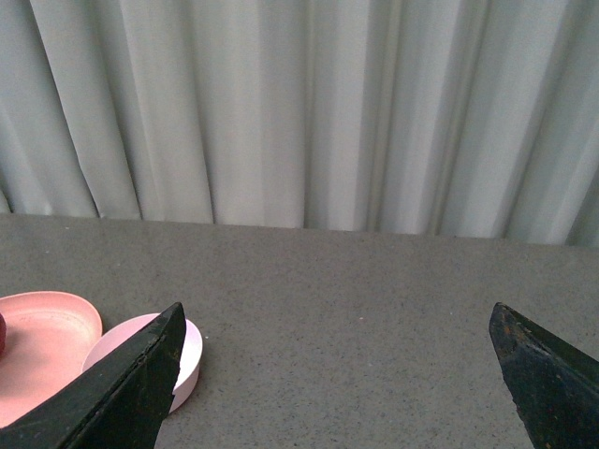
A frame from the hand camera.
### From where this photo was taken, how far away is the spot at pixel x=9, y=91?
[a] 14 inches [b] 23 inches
[b]

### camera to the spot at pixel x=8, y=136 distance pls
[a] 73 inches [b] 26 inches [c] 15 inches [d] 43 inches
[b]

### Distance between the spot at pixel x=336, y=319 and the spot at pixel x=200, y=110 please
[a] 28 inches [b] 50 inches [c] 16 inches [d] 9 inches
[c]

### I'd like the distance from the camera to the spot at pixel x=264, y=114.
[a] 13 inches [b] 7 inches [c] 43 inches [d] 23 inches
[d]

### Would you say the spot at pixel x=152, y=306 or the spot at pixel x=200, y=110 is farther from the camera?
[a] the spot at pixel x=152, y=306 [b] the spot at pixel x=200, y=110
[b]

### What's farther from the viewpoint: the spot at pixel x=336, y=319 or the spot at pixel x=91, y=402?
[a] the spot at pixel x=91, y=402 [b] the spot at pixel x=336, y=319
[b]

